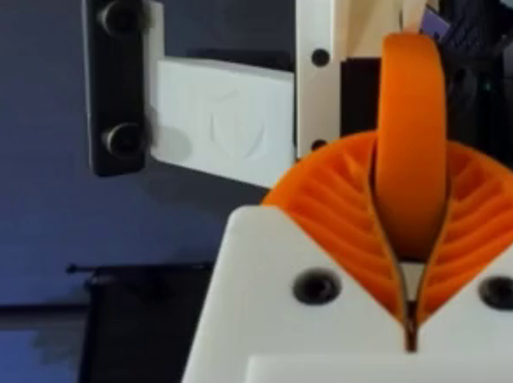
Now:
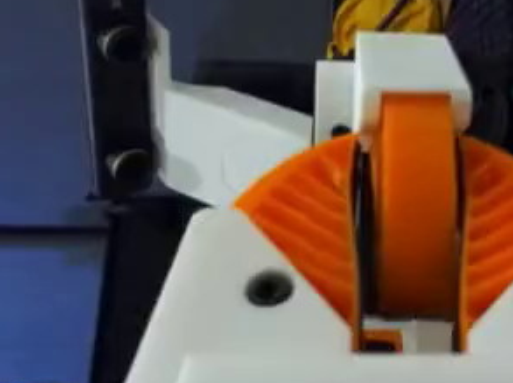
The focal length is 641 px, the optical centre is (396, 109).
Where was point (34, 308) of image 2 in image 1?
out of view
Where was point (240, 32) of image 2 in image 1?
hidden
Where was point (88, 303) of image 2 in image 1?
out of view
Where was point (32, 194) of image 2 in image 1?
[12, 270]
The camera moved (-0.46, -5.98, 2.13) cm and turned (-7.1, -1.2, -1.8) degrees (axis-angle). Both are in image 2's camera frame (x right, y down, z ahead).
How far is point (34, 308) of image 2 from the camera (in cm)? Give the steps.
Same point in image 1: out of view, so can't triangulate
Depth ≈ 205.0 cm
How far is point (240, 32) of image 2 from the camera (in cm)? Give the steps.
Same point in image 1: hidden, so can't triangulate
Depth ≈ 236.9 cm
